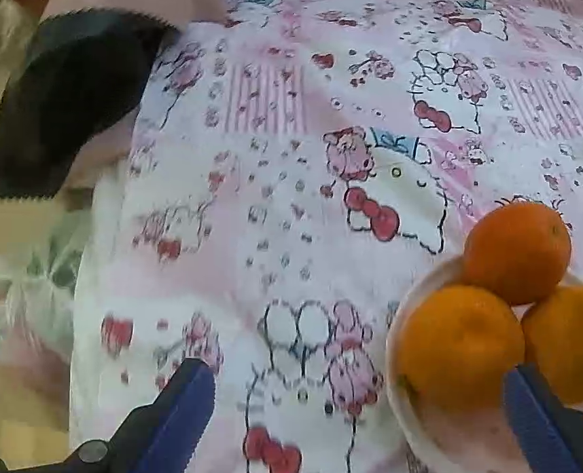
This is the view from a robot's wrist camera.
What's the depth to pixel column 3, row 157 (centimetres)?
That's 36.8 cm.
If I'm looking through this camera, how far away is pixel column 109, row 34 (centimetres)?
Estimated at 32.4 cm.
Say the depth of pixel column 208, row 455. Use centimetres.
Looks like 24.9 cm.
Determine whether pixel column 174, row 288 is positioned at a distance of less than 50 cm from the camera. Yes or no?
Yes
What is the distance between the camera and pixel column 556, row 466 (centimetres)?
Maybe 6.8 cm.
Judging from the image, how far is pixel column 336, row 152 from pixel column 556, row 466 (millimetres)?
Approximately 344 mm.
